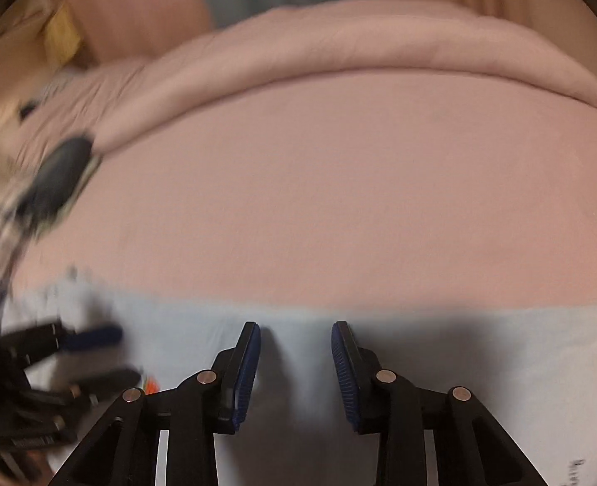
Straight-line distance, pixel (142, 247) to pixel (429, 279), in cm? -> around 22.4 cm
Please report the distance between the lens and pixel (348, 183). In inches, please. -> around 7.3 in
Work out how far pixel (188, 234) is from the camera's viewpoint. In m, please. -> around 0.194 m
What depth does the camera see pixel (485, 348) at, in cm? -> around 9.0 cm
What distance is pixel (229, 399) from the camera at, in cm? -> around 6.8 cm
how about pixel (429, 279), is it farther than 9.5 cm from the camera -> yes
